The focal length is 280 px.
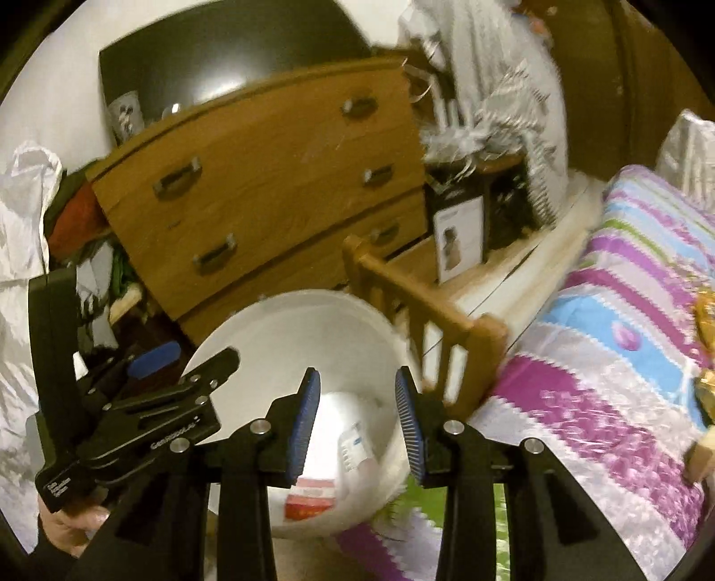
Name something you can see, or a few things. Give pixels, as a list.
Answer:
- striped bedspread [603, 357]

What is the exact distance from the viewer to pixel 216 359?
6.46 inches

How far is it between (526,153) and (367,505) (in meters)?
1.213

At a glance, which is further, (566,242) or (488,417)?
(566,242)

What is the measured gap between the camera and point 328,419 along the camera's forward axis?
381mm

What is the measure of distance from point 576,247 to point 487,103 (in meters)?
0.795

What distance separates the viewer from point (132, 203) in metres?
0.365

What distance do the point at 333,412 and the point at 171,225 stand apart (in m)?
0.462

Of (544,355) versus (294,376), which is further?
(294,376)

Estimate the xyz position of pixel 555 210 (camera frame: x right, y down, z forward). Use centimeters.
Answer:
(102.2, -48.9, 107.5)

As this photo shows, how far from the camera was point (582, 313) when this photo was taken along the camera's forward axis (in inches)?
9.04

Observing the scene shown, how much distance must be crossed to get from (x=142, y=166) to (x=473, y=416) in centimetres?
63.0

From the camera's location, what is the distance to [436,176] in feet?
2.751

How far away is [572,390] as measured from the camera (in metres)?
0.177

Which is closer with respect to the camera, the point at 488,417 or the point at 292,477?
the point at 292,477

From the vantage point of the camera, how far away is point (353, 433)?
0.340 m

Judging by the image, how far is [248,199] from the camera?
0.509 metres

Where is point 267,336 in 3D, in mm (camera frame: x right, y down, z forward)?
(-110, 38, 327)
